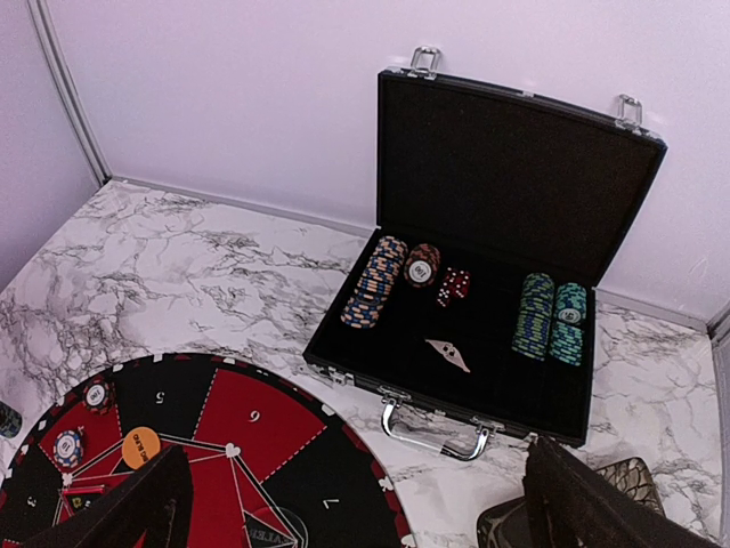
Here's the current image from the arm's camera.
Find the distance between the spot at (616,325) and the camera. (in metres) 0.429 metres
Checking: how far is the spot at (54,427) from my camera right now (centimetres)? 35.6 centimetres
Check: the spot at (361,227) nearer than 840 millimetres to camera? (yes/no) yes
